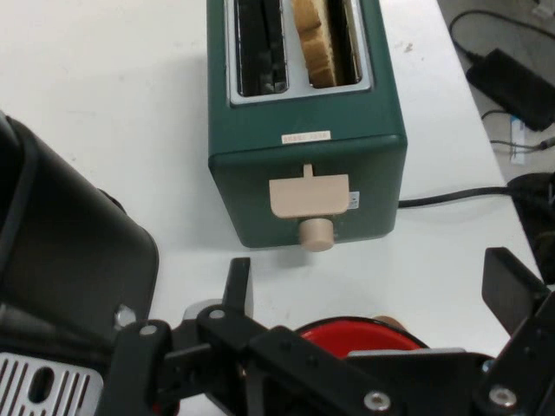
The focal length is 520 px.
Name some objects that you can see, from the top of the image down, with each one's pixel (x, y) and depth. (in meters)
1. bread slice: [311, 16]; 0.323 m
2. black power adapter: [529, 97]; 1.132 m
3. green toaster: [292, 161]; 0.329 m
4. black coffee machine: [75, 269]; 0.342 m
5. red plate: [339, 337]; 0.371 m

